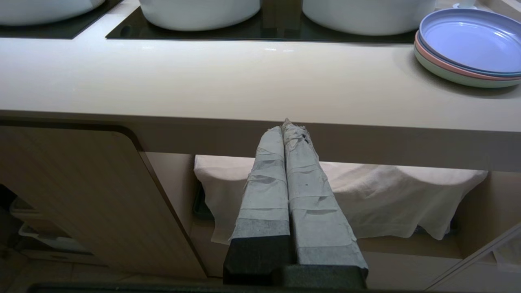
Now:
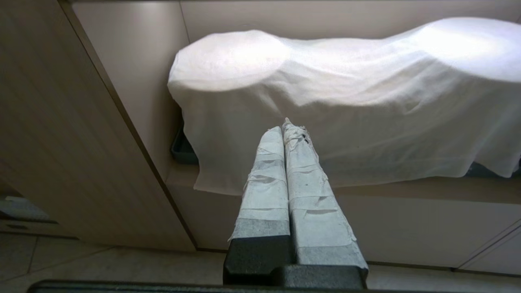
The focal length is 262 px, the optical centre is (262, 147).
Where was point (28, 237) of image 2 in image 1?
[65, 264]
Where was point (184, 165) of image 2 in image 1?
[203, 220]
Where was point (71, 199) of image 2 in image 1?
[113, 243]
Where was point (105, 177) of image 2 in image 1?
[144, 233]
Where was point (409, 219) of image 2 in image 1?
[374, 264]
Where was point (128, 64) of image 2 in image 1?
[170, 166]
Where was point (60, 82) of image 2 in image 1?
[128, 186]
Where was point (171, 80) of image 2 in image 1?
[196, 167]
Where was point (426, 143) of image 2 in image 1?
[382, 214]
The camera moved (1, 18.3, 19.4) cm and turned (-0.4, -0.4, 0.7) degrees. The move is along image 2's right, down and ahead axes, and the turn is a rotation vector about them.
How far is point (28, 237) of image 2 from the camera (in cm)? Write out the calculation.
Same point in image 1: (65, 264)
Lens distortion: small
Without the rotation = (65, 264) rotated by (0.4, 0.4, -0.7) degrees = (70, 264)
Shift in x = 70 − 28 = 42 px
Pixels from centre = 70 − 262 = -192 px
Depth = (focal length × move right − pixels from centre × move ahead) ÷ shift = (262 × 1 − (-192) × 19.4) ÷ 42 = (262 − (-3724.8)) ÷ 42 = 3986.8 ÷ 42 = 94.9 cm
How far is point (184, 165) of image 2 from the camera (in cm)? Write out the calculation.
Same point in image 1: (203, 220)
Lens distortion: small
Without the rotation = (203, 220) rotated by (0.4, 0.4, -0.7) degrees = (206, 219)
Shift in y = 219 − 165 = 54 px
Pixels from centre = 219 − 147 = 72 px
Depth = (focal length × move down − pixels from centre × move ahead) ÷ shift = (262 × 18.3 − 72 × 19.4) ÷ 54 = (4794.6 − 1396.8) ÷ 54 = 3397.8 ÷ 54 = 62.9 cm
